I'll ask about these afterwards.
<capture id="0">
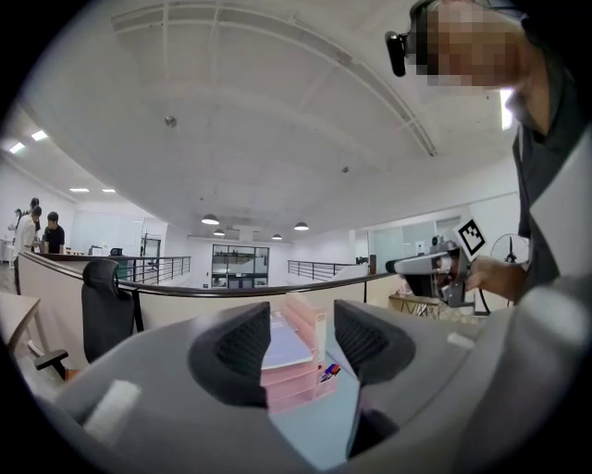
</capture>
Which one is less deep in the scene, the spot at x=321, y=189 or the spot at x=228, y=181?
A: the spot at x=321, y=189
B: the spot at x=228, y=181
B
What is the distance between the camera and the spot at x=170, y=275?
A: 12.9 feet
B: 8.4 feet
A
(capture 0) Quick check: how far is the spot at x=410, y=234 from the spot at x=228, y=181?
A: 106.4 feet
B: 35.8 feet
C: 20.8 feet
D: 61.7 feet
C
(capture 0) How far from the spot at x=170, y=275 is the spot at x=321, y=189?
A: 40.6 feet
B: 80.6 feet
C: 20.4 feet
C
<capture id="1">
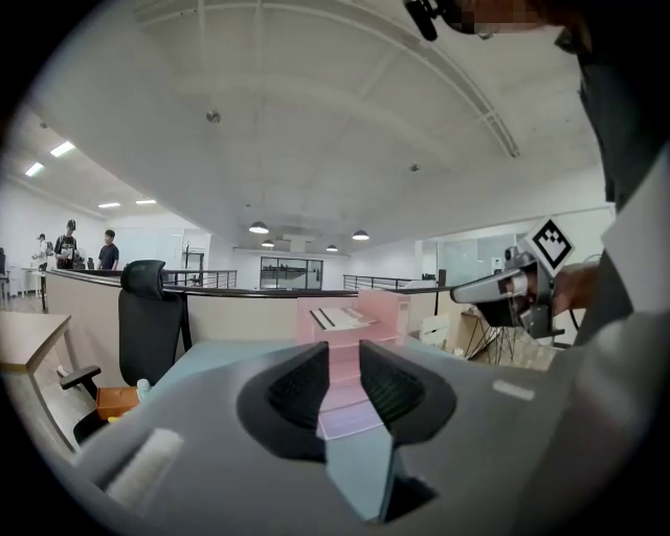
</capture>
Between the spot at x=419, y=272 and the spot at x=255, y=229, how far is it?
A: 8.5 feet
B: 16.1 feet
B
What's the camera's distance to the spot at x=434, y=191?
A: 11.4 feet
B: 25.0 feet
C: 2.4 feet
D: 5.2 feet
A
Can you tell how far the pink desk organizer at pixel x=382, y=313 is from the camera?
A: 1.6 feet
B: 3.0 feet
A
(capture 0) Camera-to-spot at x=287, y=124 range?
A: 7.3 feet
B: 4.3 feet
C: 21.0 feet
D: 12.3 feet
A
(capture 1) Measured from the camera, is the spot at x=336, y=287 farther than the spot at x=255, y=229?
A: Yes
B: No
A
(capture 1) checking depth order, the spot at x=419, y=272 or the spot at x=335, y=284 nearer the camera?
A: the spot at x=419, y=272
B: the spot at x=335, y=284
A
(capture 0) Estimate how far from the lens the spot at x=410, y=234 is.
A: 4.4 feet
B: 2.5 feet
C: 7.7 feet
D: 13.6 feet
D
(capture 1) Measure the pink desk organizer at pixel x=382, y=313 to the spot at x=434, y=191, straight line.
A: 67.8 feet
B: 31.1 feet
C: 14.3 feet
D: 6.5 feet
C
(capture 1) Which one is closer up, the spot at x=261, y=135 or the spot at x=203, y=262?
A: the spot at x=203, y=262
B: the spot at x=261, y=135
B
